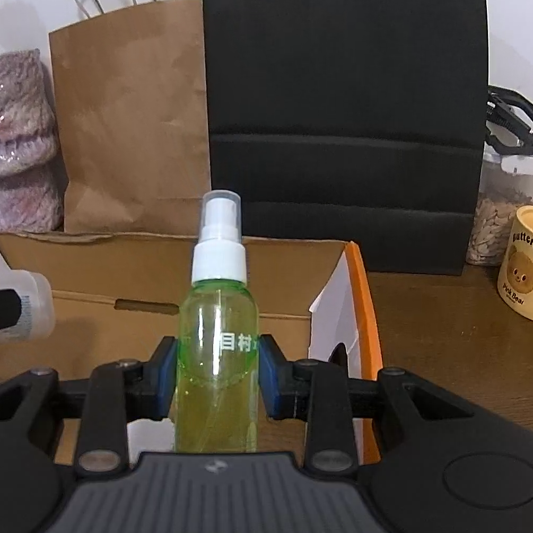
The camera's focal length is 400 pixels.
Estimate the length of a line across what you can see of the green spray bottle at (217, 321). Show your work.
Real span ≈ 2.8 cm
Opposite edges: (179, 321), (258, 322)
Span in the image = √((258 − 179)² + (322 − 321)²) = 79 px
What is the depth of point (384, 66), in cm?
28.4
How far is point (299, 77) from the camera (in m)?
0.309
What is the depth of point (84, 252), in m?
0.325
